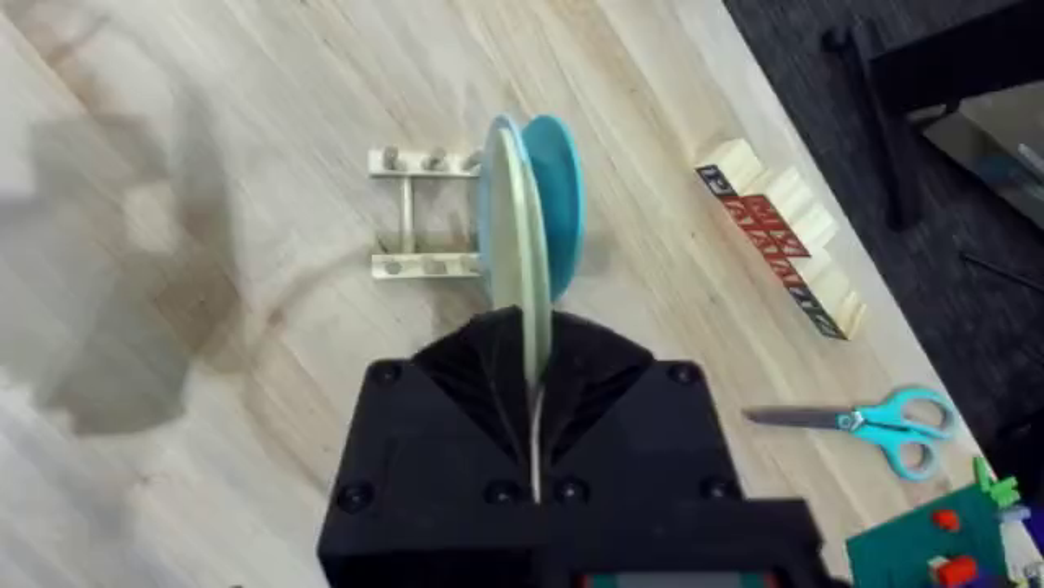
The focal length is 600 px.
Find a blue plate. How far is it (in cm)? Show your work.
Position in the image: (555, 187)
Endpoints: (544, 115), (574, 273)
Size in pixels = √((574 - 544)² + (273 - 115)²) = 161 px
Actual size ≈ 9.6 cm
Depth = focal length · actual size / size in pixels = 600 · 9.6 / 161 = 35.8 cm
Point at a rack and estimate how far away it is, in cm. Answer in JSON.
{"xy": [428, 213], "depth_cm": 41.2}
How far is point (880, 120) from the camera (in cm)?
146.3
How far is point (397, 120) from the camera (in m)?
0.404
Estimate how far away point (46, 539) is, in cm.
37.1
